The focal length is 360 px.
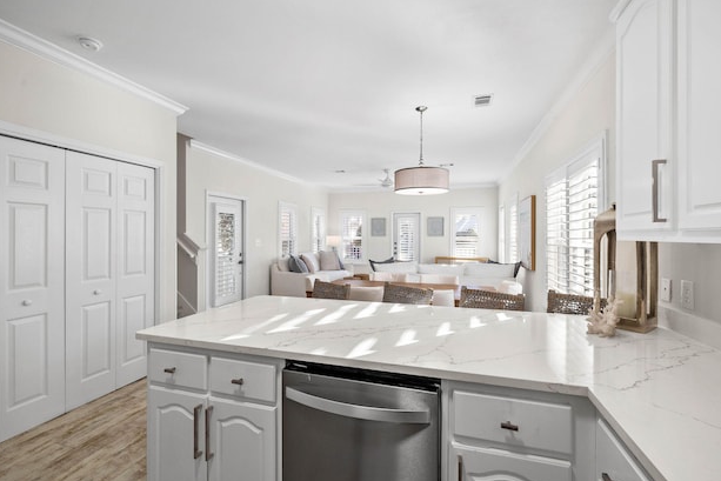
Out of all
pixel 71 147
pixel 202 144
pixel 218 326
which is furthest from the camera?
pixel 202 144

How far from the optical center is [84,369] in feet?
9.06

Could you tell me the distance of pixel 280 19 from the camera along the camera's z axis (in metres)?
2.15

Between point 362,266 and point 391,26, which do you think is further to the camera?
point 362,266

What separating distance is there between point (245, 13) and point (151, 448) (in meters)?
2.29

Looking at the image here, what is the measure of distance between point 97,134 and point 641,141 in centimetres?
343

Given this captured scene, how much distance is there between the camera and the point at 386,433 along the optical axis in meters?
1.24

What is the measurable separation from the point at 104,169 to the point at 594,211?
371 cm

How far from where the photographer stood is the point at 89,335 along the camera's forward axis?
280cm

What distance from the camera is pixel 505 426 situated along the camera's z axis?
1104 millimetres

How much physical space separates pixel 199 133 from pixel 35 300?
2686 millimetres

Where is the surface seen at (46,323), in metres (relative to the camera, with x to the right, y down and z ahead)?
(-2.16, 0.57, 2.50)

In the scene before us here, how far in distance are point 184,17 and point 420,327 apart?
87.1 inches

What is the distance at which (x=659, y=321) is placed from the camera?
5.73 feet

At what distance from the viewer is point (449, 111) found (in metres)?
3.65

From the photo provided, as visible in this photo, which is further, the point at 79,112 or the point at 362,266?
the point at 362,266

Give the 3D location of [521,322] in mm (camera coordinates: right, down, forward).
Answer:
(802, 409, 1795)

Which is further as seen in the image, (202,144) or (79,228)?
(202,144)

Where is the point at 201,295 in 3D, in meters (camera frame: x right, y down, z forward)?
(-2.23, 0.77, 5.09)

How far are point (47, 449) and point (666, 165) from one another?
343 cm

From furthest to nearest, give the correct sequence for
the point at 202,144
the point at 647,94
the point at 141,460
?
the point at 202,144 > the point at 141,460 > the point at 647,94

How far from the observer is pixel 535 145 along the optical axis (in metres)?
4.41

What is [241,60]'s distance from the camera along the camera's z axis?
2648mm
